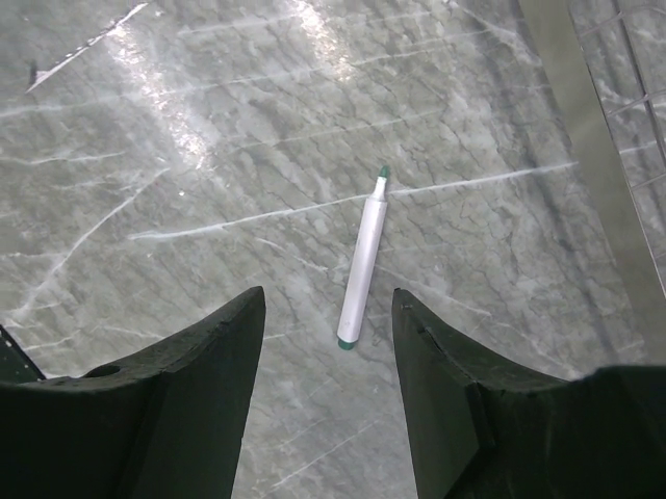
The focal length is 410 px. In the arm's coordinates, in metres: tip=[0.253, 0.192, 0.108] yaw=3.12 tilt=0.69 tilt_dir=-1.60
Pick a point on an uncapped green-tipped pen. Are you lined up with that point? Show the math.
Uncapped green-tipped pen: at (363, 260)
Spot straight below the gripper: (333, 247)
Offset right in the picture ≈ 0.018 m
Offset up in the picture ≈ -0.007 m
Picture right, in the arm's axes = (cos(yaw), sin(yaw)) = (cos(3.12), sin(3.12)) = (-1.000, 0.022)
Picture up, in the arm's axes = (-sin(yaw), cos(yaw)) = (-0.022, -1.000)
Move = offset right * picture right + offset up * picture up = 0.018 * (-1.000, 0.022) + (-0.007) * (-0.022, -1.000) = (-0.018, 0.007) m
New position = tip + move = (0.253, 0.192) + (-0.018, 0.007) = (0.235, 0.199) m
Distance to move = sqrt((-0.018)^2 + 0.007^2) = 0.019 m
Lined up (within 0.02 m)? 0.019 < 0.02, so yes
